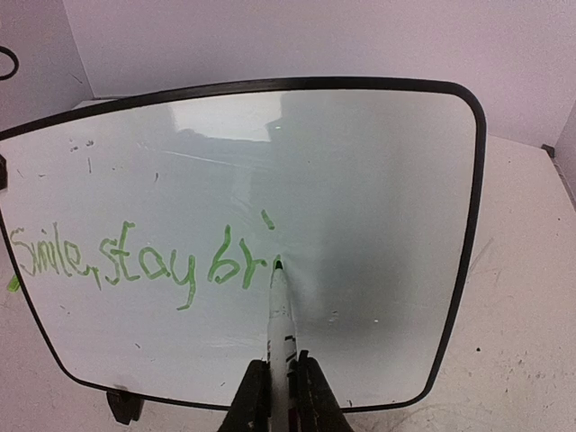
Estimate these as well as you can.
Is the surface at (139, 54) less than 0.4 m from the camera?

No

Is the surface at (53, 375) less than 0.5 m from the camera?

Yes

Is the surface at (111, 229) less than 0.3 m from the camera?

Yes

